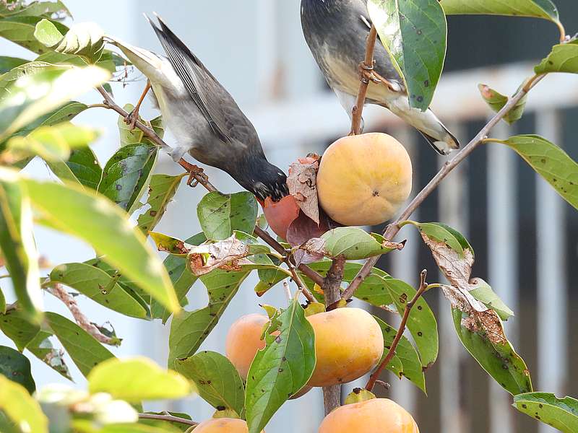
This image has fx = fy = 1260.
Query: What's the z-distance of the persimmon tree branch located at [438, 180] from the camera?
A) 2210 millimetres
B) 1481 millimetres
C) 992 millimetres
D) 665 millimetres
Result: C
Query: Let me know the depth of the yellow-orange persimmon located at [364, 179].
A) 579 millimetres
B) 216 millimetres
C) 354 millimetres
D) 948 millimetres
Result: D
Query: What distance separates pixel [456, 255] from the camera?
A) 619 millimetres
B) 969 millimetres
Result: B
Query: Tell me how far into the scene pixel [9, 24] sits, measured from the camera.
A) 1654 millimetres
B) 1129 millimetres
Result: B
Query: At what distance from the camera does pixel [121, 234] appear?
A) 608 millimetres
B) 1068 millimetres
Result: A
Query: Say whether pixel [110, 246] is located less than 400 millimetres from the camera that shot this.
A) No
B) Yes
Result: A
